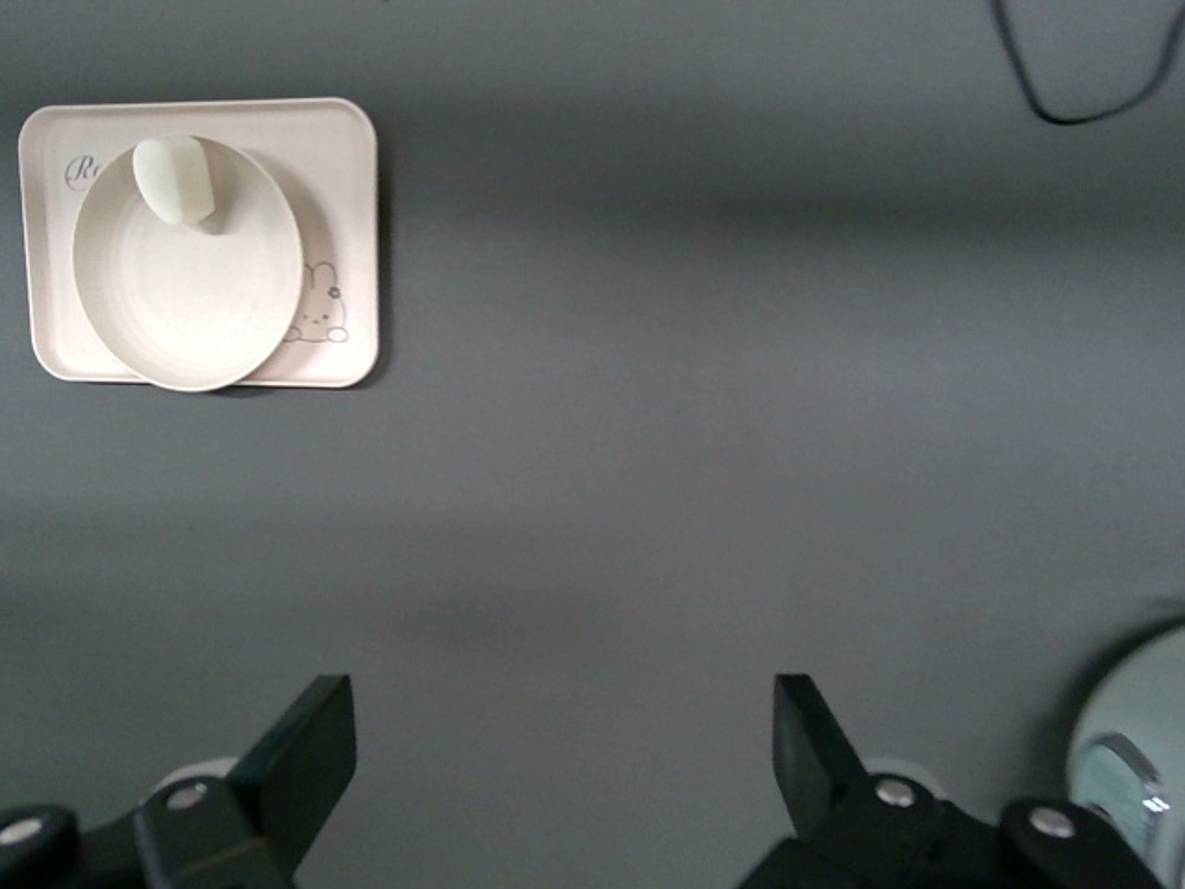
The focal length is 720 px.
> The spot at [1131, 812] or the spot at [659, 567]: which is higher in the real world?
spot at [1131, 812]
